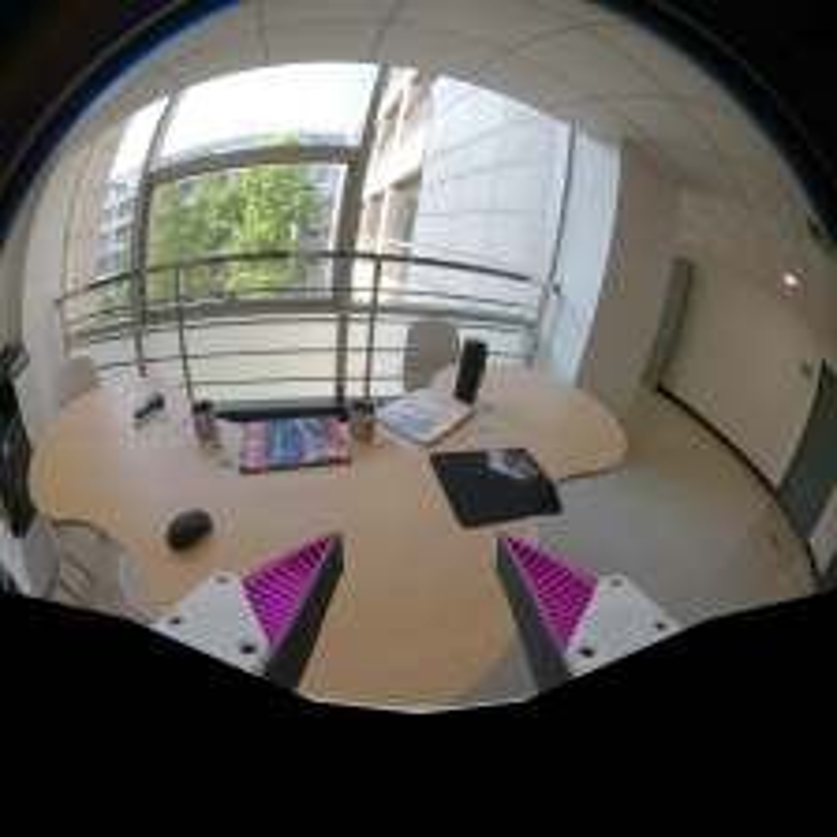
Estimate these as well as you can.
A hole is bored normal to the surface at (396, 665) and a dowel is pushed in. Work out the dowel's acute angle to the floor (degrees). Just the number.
90
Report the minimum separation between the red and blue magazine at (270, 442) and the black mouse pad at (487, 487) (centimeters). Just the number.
20.2
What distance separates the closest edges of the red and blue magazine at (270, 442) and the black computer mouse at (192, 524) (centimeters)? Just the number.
16.7
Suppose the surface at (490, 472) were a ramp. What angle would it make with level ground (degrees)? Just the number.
0
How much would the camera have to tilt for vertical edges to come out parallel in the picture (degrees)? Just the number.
31
